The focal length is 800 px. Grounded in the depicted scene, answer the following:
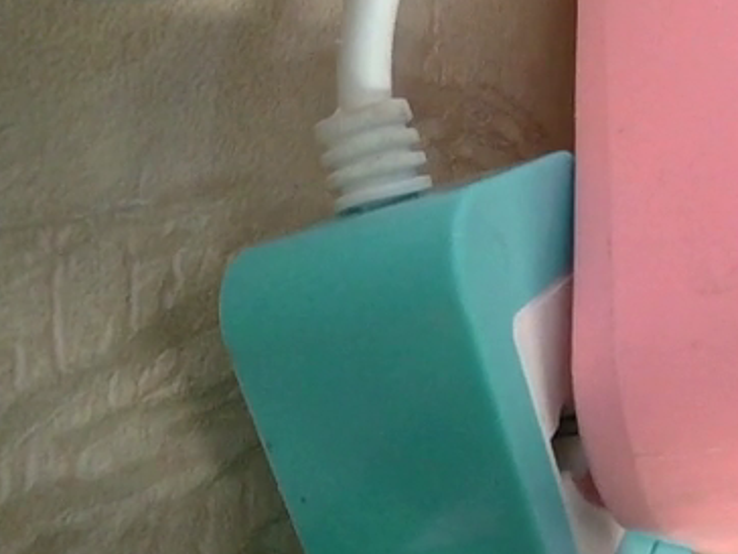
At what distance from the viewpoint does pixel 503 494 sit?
0.070 metres

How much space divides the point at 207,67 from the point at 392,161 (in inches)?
1.28

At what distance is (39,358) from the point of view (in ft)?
0.301

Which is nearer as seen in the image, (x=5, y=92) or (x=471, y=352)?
(x=471, y=352)

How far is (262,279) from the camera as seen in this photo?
73 millimetres

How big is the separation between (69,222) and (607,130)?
0.212 feet

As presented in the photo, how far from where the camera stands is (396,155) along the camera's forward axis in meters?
0.093

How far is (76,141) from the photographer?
0.098 m

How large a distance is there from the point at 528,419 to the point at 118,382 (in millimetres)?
51

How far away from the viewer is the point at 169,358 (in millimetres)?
101

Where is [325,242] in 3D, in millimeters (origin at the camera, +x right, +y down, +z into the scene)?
(-4, -3, 73)

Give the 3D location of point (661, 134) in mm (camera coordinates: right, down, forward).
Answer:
(34, -17, 91)

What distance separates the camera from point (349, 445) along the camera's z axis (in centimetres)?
7.3

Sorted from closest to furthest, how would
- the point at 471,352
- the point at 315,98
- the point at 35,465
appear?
1. the point at 471,352
2. the point at 35,465
3. the point at 315,98

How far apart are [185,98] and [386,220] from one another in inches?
1.84

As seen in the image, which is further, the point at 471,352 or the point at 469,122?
the point at 469,122

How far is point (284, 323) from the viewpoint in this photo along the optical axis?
0.234ft

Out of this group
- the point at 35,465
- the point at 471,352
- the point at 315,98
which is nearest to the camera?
the point at 471,352

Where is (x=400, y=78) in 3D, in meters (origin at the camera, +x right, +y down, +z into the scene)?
(0.005, -0.032, 0.131)

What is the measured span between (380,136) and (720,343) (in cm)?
4.5

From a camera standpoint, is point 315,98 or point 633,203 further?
point 315,98

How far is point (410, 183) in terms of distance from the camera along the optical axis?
0.092 metres

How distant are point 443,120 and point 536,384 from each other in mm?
72
